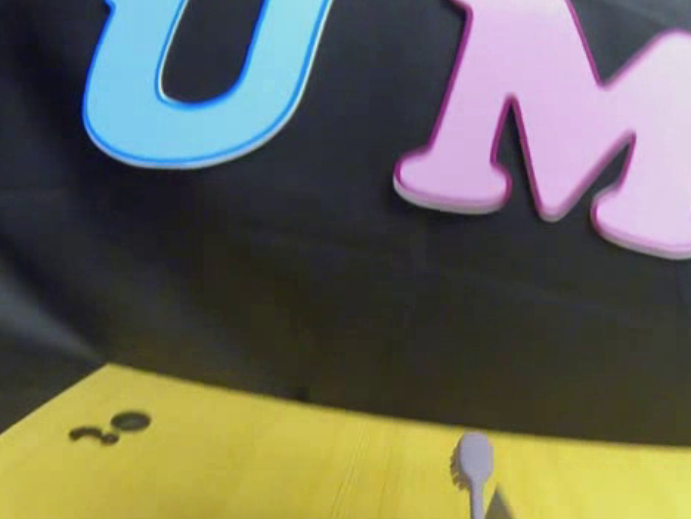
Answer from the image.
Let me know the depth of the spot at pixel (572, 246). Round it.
45 centimetres
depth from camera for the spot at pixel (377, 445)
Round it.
50 centimetres
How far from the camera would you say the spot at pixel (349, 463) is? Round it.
46 centimetres
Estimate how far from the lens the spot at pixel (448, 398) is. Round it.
53 centimetres
